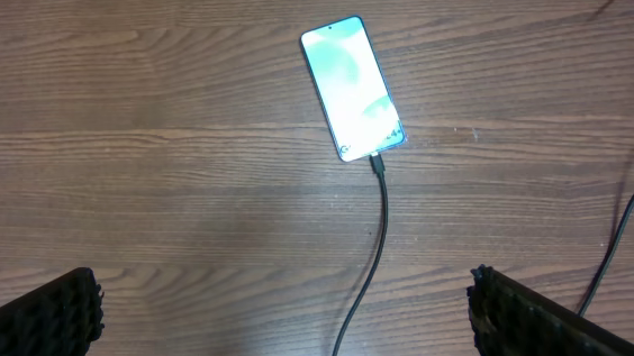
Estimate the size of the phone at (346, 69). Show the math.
True size ≈ 15.4 cm
Edges: (331, 24), (374, 152)
Apparent size = sqrt((374 - 331)^2 + (152 - 24)^2) = 135 px
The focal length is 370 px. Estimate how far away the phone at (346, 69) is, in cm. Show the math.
Depth = focal length * true size / apparent size = 370 * 15.4 / 135 = 42.2 cm
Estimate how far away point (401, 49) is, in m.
0.421
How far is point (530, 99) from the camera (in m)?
0.407
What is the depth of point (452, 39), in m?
0.418
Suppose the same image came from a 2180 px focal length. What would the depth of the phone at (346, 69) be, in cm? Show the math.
Depth = focal length * true size / apparent size = 2180 * 15.4 / 135 = 248.7 cm
